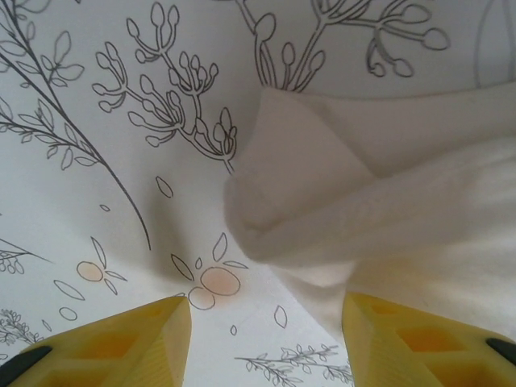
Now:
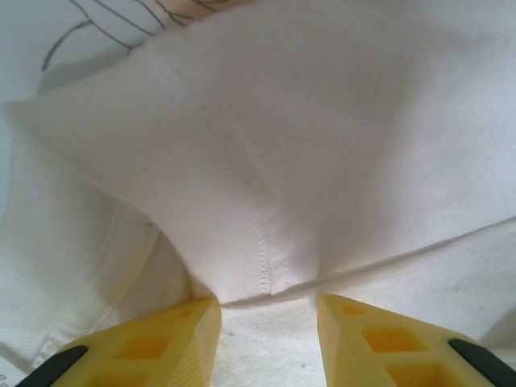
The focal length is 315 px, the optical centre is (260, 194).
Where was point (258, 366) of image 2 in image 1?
out of view
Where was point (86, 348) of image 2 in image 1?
on the gripper
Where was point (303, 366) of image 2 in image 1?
out of view
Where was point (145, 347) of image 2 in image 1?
on the gripper
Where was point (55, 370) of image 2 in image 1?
on the gripper
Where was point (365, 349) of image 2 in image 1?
on the gripper
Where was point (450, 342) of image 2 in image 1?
on the gripper
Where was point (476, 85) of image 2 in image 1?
out of view
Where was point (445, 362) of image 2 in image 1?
on the gripper
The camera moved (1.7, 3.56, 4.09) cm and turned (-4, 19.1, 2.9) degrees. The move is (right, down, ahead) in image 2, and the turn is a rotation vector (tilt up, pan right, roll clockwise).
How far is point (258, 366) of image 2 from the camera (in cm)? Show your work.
Same point in image 1: out of view, so can't triangulate
Depth: about 11.5 cm
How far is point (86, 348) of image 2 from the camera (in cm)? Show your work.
Same point in image 1: it moves with the camera, so can't triangulate
Depth: about 6.3 cm
